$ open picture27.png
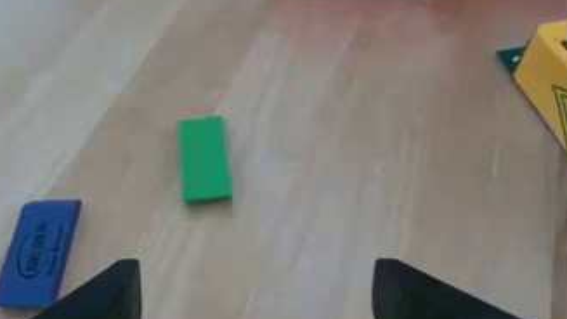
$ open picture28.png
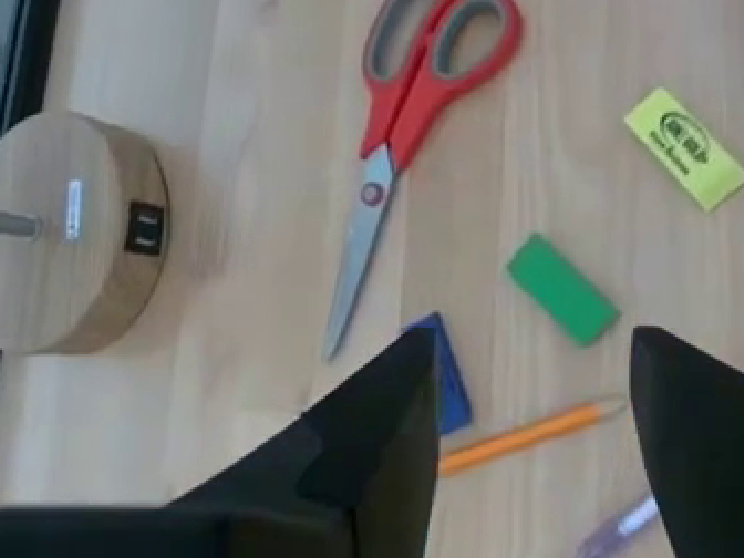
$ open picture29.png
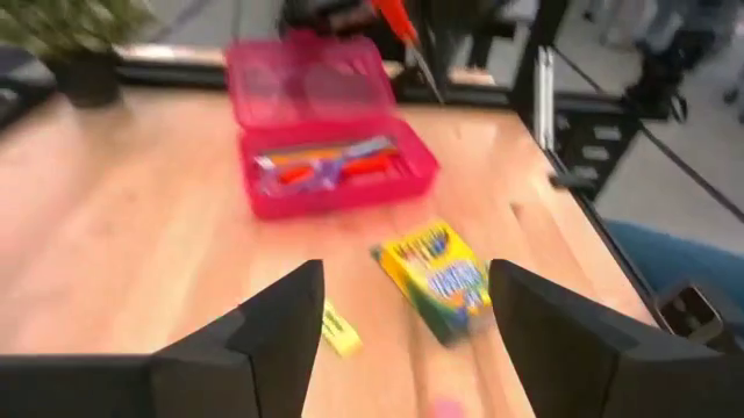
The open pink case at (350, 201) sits 0.404 metres from the camera.
